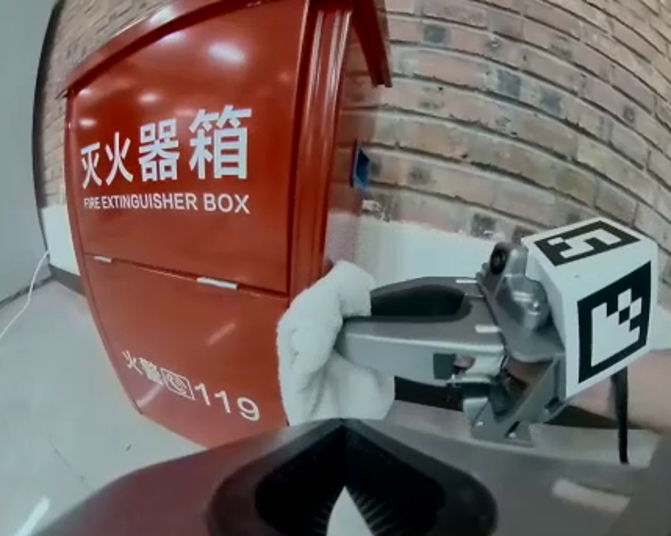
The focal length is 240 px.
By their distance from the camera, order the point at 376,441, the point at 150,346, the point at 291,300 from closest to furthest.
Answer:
the point at 376,441, the point at 291,300, the point at 150,346

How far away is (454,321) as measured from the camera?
0.402 feet

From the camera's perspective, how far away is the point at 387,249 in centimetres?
39.3

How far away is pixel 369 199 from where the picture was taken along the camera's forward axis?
389 mm

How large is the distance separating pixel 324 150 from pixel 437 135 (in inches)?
12.00

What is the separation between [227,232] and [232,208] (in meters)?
0.02

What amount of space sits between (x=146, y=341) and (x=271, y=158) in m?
0.23

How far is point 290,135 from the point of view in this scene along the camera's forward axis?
0.12 metres

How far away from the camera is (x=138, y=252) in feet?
0.56

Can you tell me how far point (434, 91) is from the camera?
317mm

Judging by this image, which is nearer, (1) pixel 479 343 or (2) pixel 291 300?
(1) pixel 479 343

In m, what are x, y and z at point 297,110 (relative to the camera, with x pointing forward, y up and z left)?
(0.116, 0.085, 0.020)

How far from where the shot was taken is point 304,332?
0.11 metres

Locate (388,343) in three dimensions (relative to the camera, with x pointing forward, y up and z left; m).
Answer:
(0.122, -0.041, -0.029)

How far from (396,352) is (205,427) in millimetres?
273

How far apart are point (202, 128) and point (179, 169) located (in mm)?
32

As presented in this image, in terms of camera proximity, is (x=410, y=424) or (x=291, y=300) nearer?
(x=291, y=300)

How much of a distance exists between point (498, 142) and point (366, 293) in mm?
359

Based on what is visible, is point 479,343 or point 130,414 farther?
point 130,414

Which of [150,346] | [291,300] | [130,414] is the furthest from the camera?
[130,414]

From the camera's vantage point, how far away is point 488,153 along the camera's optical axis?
32.3 cm

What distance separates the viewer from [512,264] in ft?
0.41

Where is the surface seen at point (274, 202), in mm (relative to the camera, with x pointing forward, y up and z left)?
(134, 38, 35)
